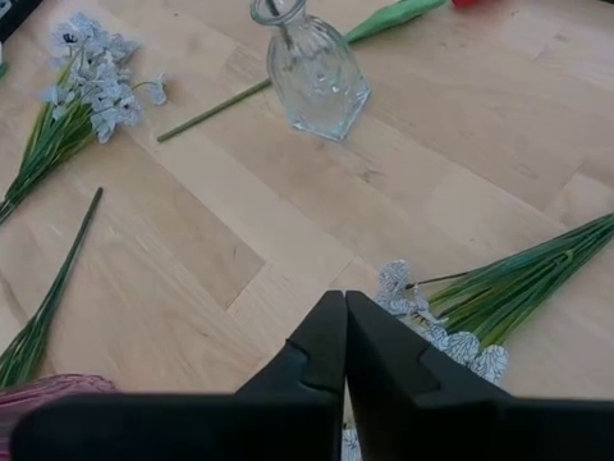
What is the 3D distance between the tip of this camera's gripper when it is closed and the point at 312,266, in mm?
191

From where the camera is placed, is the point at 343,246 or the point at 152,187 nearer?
the point at 343,246

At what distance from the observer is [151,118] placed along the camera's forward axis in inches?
16.28

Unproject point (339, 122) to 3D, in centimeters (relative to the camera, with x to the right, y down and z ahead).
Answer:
(2.5, -8.4, 32.4)

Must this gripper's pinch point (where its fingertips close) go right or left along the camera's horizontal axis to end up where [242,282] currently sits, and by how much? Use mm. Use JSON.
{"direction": "left", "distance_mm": 60}

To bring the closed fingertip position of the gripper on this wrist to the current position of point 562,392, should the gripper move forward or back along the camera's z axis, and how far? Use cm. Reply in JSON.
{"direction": "forward", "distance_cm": 11.5}

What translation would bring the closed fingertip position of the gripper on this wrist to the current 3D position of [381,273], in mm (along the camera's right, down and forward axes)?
(39, 9, 166)

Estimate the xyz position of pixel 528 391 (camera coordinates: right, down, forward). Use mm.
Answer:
(124, 90, 229)

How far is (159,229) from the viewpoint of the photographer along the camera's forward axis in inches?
14.22

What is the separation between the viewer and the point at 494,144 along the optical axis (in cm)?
28.5

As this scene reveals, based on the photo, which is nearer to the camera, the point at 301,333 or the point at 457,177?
the point at 301,333

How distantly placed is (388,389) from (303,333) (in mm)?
19

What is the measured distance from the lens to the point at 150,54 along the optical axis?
450 millimetres

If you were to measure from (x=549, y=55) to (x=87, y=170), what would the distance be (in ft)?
1.381

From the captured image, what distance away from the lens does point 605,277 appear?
235mm

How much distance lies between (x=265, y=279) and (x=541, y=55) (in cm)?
25.8

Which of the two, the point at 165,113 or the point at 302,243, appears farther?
the point at 165,113

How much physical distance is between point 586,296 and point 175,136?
1.149 feet

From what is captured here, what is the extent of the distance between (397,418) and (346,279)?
0.739 ft

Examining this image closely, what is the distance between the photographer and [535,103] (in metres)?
0.285

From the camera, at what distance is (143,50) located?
45.7 centimetres

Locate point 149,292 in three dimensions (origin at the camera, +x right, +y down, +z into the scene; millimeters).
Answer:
(-131, 51, 342)

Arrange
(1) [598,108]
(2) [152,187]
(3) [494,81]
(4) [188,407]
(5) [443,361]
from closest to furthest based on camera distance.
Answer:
(4) [188,407] < (5) [443,361] < (1) [598,108] < (3) [494,81] < (2) [152,187]

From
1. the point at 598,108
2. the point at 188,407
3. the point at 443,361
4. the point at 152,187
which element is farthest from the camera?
the point at 152,187

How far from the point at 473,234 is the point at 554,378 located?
9.4 cm

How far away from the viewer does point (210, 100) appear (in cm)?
39.4

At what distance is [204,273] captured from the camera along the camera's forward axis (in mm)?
329
